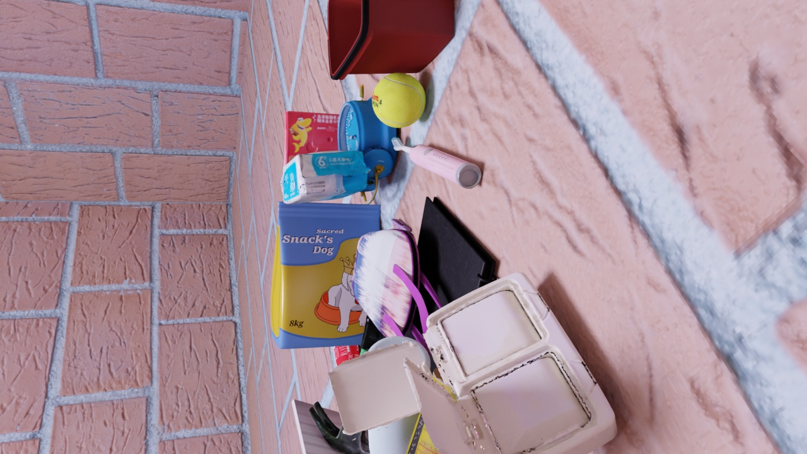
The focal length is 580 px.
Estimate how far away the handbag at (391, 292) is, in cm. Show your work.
Edges: (376, 231), (424, 346)
True size ~ 14.2 cm
Size in pixels = sqrt((424 - 376)**2 + (346 - 231)**2) = 125 px
Distance from the camera = focal length * true size / size in pixels = 580 * 14.2 / 125 = 65.9 cm
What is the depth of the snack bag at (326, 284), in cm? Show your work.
Edges: (323, 202), (323, 347)
True size ~ 21.3 cm
Size in pixels = 347 - 202 = 145 px
Distance from the camera = focal length * true size / size in pixels = 580 * 21.3 / 145 = 85.2 cm
